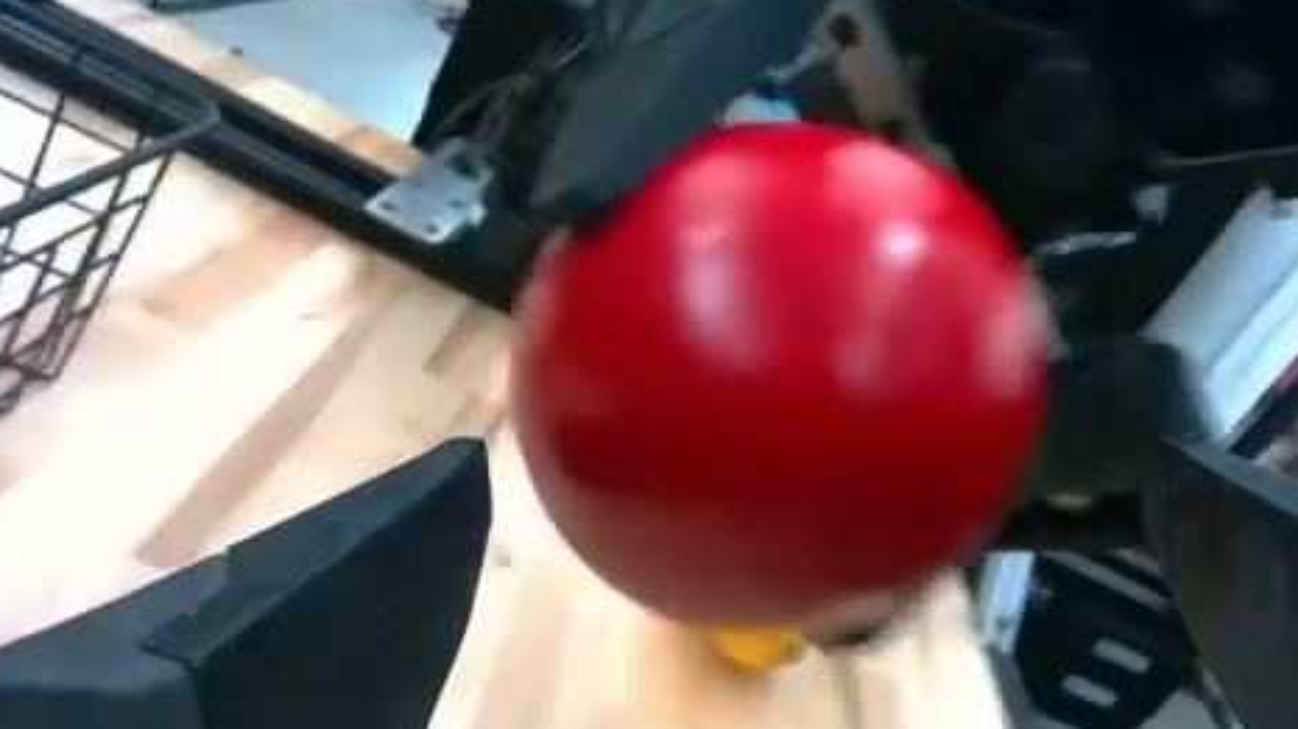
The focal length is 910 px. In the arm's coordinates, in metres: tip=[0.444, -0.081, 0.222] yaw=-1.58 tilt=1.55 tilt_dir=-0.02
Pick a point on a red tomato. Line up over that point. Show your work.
Red tomato: at (780, 361)
Spot straight below the gripper: (825, 477)
Error right in the picture: about -0.015 m
Error up in the picture: about -0.009 m, ignoring height (the point only appears above the landing spot because of the viewpoint)
Picture right, in the arm's axes = (cos(yaw), sin(yaw)) = (cos(-1.58), sin(-1.58)) = (-0.009, -1.000)
Picture up, in the arm's axes = (-sin(yaw), cos(yaw)) = (1.000, -0.009)
Move = error right * picture right + error up * picture up = -0.015 * (-0.009, -1.000) + (-0.009) * (1.000, -0.009) = (-0.009, 0.015) m
Goal = tip + move = (0.444, -0.081) + (-0.009, 0.015) = (0.435, -0.066) m
Distance to move = sqrt((-0.009)^2 + 0.015^2) = 0.017 m
Lined up before the move (within 0.02 m)? 0.017 < 0.02, so yes
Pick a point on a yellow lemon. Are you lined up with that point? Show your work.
Yellow lemon: at (749, 657)
Spot straight below the gripper: (825, 477)
Error right in the picture: about 0.109 m, ignoring height (the point only appears left of the landing spot because of the viewpoint)
Error up in the picture: about 0.224 m, ignoring height (the point only appears below the landing spot because of the viewpoint)
Picture right, in the arm's axes = (cos(yaw), sin(yaw)) = (cos(-1.58), sin(-1.58)) = (-0.009, -1.000)
Picture up, in the arm's axes = (-sin(yaw), cos(yaw)) = (1.000, -0.009)
Move = error right * picture right + error up * picture up = 0.109 * (-0.009, -1.000) + 0.224 * (1.000, -0.009) = (0.223, -0.111) m
Goal = tip + move = (0.444, -0.081) + (0.223, -0.111) = (0.667, -0.192) m
Distance to move = sqrt(0.223^2 + (-0.111)^2) = 0.249 m
Lined up (within 0.02 m)? 0.249 >= 0.02, so no
